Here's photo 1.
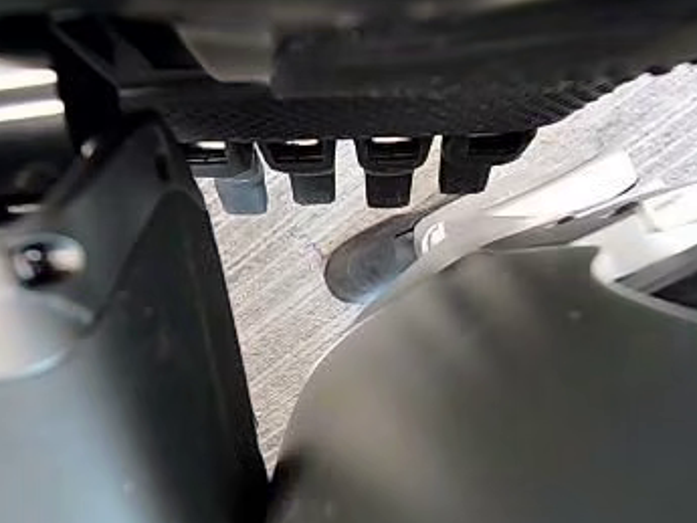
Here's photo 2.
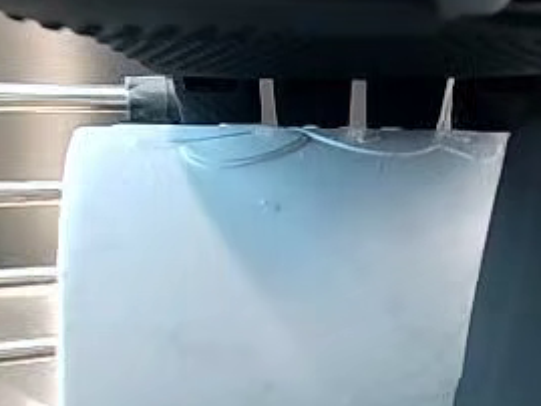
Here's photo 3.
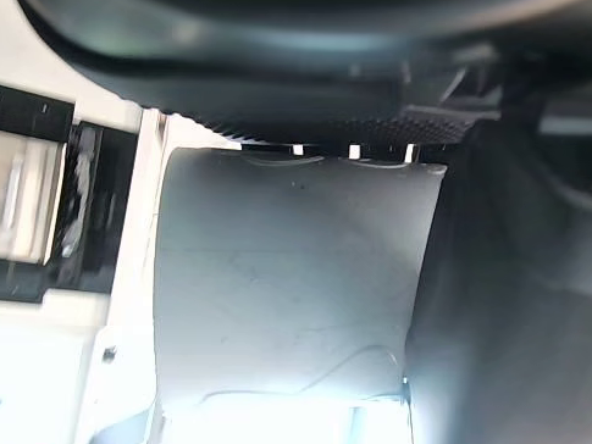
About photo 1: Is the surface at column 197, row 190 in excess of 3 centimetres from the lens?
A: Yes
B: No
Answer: A
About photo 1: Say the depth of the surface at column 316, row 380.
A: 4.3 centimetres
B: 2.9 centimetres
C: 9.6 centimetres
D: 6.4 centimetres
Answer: C
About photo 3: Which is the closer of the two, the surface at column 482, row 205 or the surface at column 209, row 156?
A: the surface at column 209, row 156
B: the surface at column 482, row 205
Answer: B
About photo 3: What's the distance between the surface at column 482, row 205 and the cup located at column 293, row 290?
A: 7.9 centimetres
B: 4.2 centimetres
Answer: B
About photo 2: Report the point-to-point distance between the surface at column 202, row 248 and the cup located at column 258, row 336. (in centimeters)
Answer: 1.3 centimetres
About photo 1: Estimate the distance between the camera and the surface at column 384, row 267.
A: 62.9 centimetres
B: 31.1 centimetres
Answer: A
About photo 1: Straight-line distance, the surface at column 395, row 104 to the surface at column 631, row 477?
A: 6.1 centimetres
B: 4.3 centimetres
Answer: A
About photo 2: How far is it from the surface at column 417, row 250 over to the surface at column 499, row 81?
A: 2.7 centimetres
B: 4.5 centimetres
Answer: A
